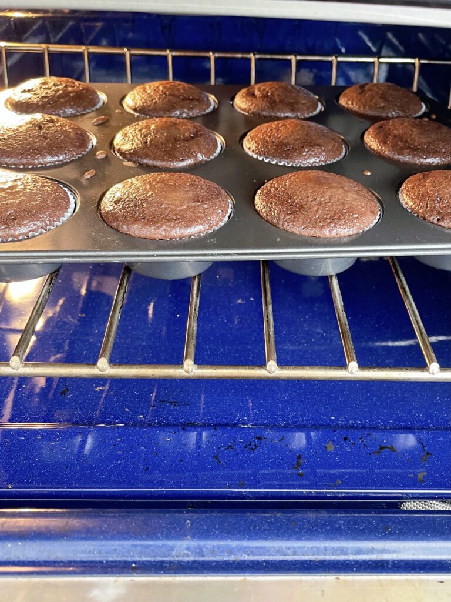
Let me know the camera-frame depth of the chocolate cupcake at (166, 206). 47.3 centimetres
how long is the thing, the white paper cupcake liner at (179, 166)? 6.8 centimetres
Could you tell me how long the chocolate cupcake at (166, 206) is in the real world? 7.3 centimetres
